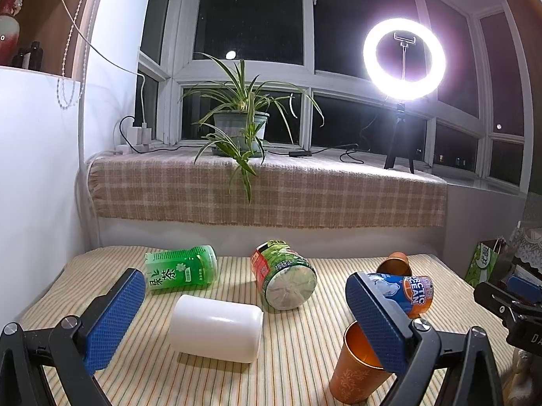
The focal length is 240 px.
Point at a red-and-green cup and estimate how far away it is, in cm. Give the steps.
Position in the image: (283, 275)
Opposite edges: (256, 281), (313, 266)
Apparent size = sqrt((313 - 256)^2 + (281 - 266)^2) = 59 px
Real size: about 8.6 cm
Distance = focal length * real size / apparent size = 240 * 8.6 / 59 = 35.0 cm
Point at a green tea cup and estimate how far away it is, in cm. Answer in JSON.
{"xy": [181, 273], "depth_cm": 36.2}
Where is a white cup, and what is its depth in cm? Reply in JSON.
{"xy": [216, 328], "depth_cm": 22.5}
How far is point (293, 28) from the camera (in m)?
1.035
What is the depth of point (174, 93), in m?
1.111
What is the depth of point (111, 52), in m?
0.498
